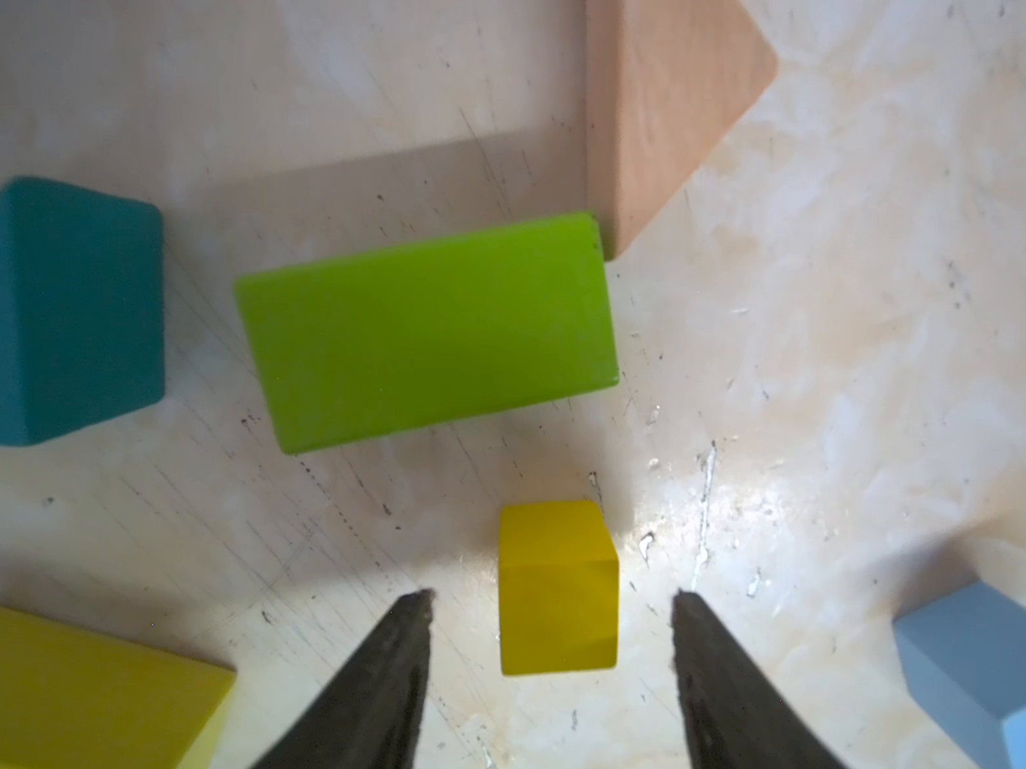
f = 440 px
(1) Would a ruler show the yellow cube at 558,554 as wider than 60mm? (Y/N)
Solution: N.
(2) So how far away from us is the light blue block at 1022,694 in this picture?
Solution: Approx. 105mm.
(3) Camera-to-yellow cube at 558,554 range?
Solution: Approx. 94mm.
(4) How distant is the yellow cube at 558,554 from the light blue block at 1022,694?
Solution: Approx. 119mm.
